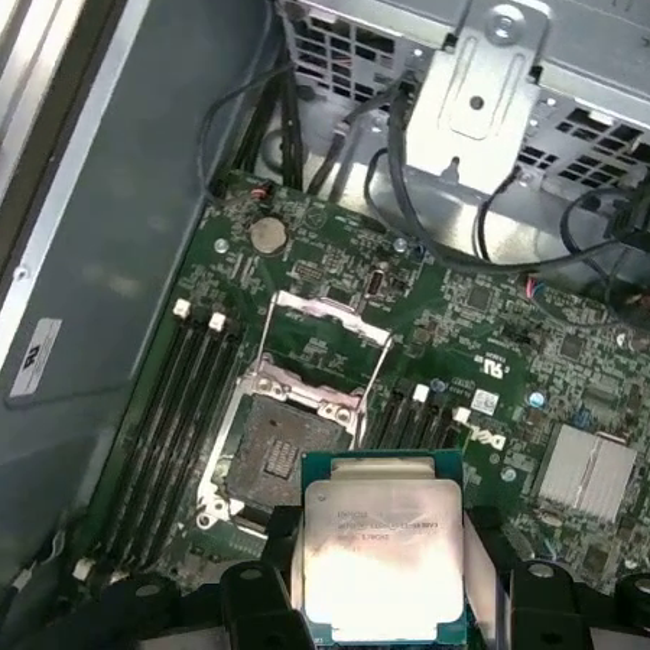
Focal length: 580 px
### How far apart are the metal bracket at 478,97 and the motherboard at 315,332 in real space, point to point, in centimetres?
It comes to 14.8 centimetres.

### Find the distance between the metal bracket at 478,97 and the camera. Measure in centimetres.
Roughly 24.5 centimetres from the viewpoint.

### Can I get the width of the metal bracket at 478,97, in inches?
roughly 1.8 inches

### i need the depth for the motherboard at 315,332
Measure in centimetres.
It's about 32.0 centimetres away.

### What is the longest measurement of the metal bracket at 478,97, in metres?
I make the metal bracket at 478,97 about 0.076 metres.

